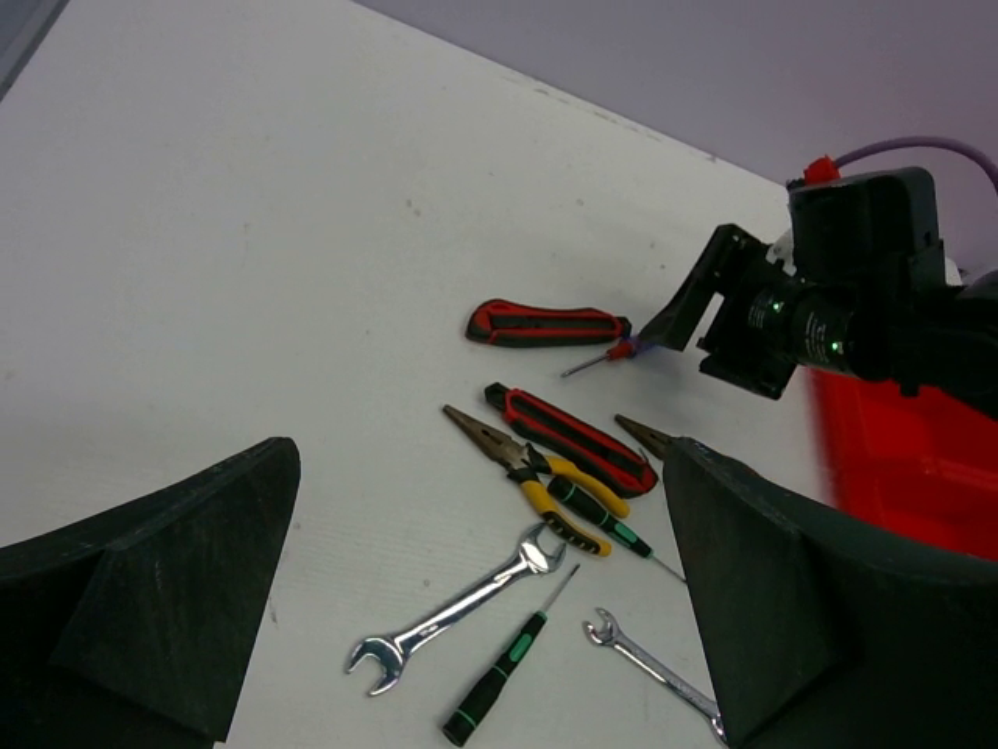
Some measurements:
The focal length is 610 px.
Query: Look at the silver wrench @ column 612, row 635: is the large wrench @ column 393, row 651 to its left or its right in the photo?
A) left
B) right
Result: A
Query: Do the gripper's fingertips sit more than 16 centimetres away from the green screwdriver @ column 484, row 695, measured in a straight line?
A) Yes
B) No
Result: A
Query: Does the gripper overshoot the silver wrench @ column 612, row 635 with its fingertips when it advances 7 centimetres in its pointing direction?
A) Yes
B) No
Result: A
